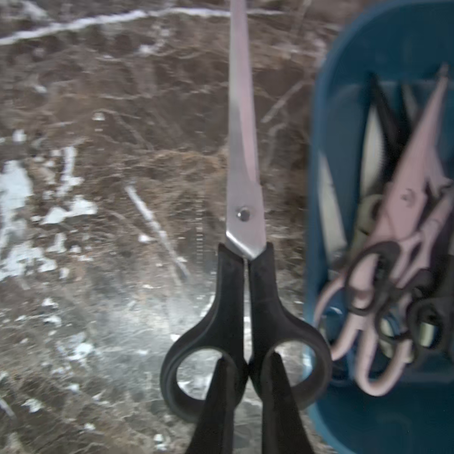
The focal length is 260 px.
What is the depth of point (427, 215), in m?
0.17
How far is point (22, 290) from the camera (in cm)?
22.5
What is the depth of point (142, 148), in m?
0.21
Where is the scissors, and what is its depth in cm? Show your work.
Location: (397, 237)
Edge pixels: (357, 349), (442, 66)
Size in the image = sqrt((442 - 357)**2 + (349 - 66)**2) = 295 px
Physical size ~ 18.9 cm
Depth = focal length * physical size / size in the image = 260 * 18.9 / 295 = 16.7 cm
